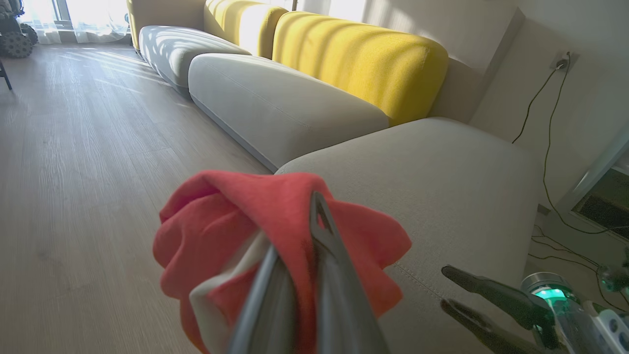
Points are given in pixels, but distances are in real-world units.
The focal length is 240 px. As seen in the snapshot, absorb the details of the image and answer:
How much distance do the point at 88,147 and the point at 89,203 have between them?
0.404 metres

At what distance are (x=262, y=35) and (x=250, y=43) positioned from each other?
0.474 ft

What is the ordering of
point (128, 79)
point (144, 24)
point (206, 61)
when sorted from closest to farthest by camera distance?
1. point (206, 61)
2. point (128, 79)
3. point (144, 24)

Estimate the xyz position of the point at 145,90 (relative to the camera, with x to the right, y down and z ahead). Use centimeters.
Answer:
(-116.1, -53.8, 162.9)

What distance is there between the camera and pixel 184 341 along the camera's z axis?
0.507 m

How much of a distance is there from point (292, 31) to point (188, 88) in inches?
29.16

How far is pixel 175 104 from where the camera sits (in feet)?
4.951

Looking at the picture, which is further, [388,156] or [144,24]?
[144,24]

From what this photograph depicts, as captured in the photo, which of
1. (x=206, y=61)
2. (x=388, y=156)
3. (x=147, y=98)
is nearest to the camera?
(x=388, y=156)

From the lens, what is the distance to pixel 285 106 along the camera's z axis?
2.912 feet

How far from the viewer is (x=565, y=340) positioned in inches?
5.69

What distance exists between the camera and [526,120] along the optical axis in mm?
1046

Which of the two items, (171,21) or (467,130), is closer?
(467,130)

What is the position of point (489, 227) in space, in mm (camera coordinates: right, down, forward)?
(365, 122, 483)

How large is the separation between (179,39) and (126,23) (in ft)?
5.892

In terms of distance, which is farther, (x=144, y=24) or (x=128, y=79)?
(x=144, y=24)

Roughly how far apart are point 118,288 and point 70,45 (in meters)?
3.065

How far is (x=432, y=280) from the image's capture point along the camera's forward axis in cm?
36.8

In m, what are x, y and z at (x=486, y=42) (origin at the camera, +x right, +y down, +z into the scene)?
(0.739, -0.534, 0.984)

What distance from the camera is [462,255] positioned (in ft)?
1.335

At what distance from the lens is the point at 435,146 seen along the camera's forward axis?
0.744 metres

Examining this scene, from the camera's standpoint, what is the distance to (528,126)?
104.9 centimetres

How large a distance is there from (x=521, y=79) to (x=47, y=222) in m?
1.847
